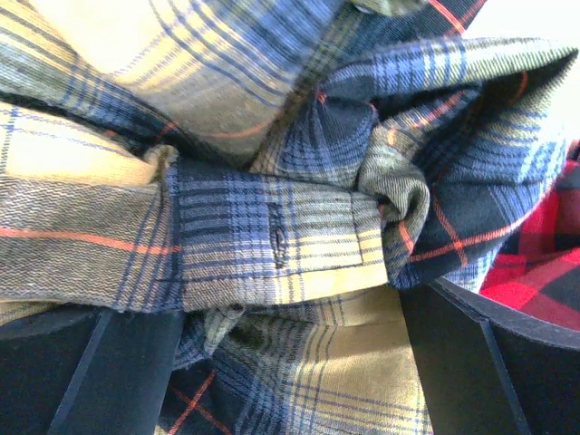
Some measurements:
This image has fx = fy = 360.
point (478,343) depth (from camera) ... 8 cm.
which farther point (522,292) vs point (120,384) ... Point (522,292).
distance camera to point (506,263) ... 28 cm.
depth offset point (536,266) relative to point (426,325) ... 16 cm.
